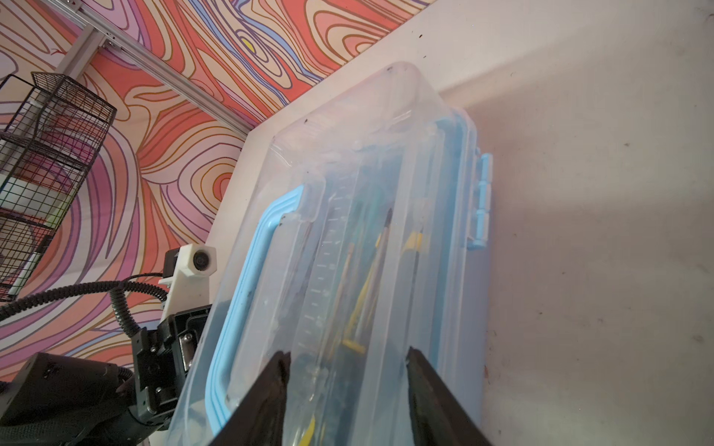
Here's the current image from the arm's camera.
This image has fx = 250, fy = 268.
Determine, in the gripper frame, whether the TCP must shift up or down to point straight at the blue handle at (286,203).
Up.
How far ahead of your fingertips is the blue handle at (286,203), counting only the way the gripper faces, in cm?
7.2 cm.
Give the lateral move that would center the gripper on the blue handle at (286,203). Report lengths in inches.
Left: 1.2 in.
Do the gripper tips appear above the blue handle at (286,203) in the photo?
No.
